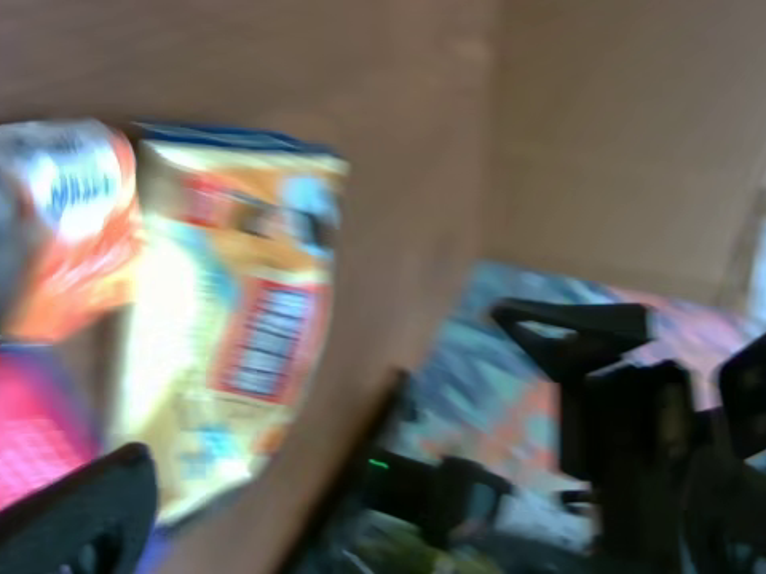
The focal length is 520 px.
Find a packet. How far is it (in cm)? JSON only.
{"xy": [227, 321], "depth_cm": 25.4}
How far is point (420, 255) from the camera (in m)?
0.66
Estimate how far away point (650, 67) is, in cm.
75.9
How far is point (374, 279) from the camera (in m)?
0.53
